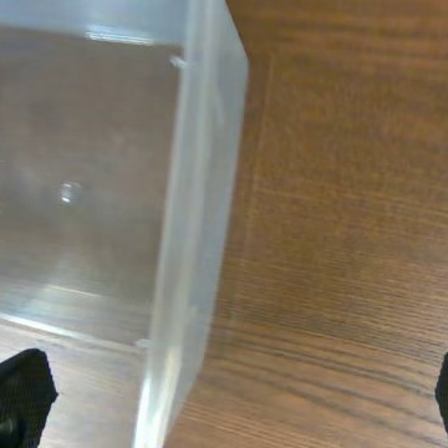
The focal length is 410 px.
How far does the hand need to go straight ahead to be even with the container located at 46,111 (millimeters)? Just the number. 149
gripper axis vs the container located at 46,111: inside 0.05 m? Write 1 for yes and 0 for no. 0
